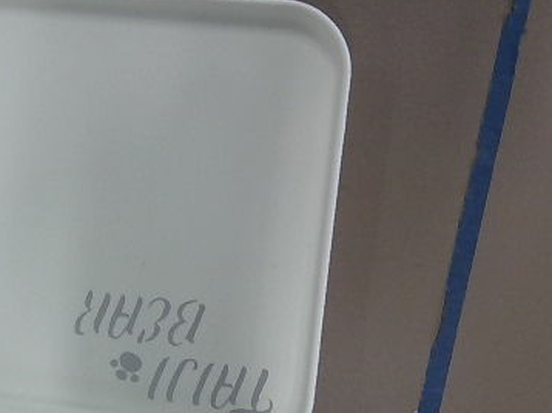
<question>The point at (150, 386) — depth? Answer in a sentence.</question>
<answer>The range from the camera to the point at (150, 386) is 358 millimeters.</answer>
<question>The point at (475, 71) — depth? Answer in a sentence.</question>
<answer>The range from the camera to the point at (475, 71) is 344 millimeters.</answer>
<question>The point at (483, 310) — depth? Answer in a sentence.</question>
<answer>The range from the camera to the point at (483, 310) is 350 millimeters.</answer>
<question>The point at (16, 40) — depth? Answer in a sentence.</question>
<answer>The range from the camera to the point at (16, 40) is 352 millimeters.</answer>
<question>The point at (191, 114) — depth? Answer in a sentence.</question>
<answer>The range from the camera to the point at (191, 114) is 350 millimeters.</answer>
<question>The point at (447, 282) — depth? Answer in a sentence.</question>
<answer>The range from the camera to the point at (447, 282) is 349 millimeters.</answer>
